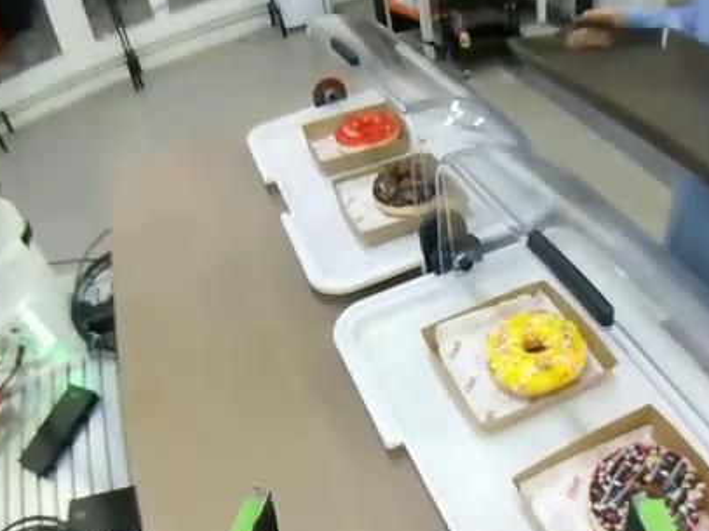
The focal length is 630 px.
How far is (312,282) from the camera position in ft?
2.306

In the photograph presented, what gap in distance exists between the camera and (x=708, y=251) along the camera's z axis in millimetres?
802

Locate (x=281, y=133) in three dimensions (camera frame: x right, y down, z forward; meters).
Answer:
(-0.122, -0.218, 1.021)

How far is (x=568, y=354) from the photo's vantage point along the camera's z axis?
0.540m

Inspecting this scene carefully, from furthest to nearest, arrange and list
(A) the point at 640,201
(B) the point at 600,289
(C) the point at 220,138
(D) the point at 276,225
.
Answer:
1. (A) the point at 640,201
2. (C) the point at 220,138
3. (D) the point at 276,225
4. (B) the point at 600,289

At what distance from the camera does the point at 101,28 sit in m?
3.735

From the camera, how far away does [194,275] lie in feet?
2.624

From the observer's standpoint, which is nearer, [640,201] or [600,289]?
[600,289]

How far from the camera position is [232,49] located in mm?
3911

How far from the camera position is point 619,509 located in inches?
16.26

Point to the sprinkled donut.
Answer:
[645, 488]

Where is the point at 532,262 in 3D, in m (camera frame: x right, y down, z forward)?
(0.196, -0.006, 0.681)

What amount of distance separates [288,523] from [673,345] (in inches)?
13.65

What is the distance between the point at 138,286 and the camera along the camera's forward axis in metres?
0.813

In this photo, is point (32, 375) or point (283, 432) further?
point (32, 375)

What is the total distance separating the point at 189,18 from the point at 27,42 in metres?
1.093

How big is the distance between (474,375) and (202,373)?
292 millimetres

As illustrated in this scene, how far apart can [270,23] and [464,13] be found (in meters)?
1.523
